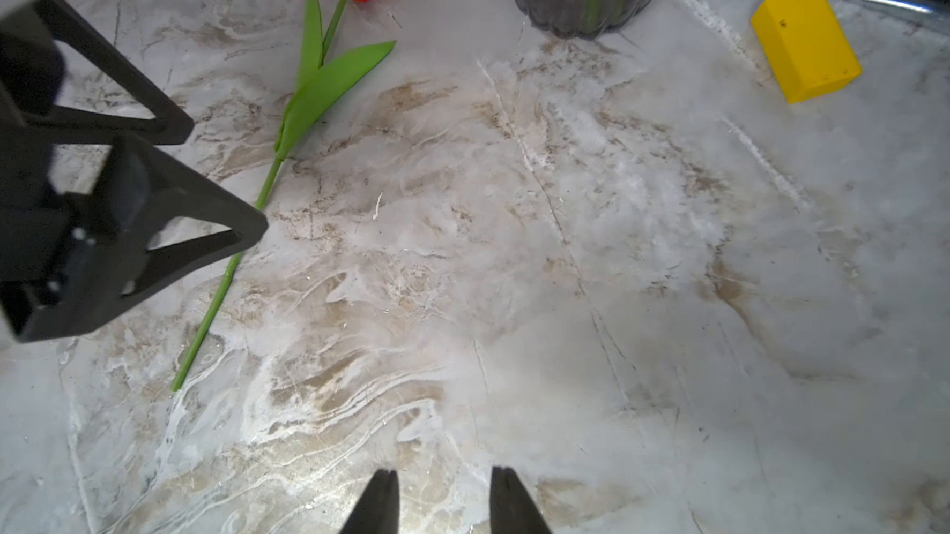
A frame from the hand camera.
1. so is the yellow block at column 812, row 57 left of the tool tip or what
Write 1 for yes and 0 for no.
0
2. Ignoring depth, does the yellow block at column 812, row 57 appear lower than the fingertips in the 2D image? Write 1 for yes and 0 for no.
0
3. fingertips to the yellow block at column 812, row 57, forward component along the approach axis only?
17.5 centimetres
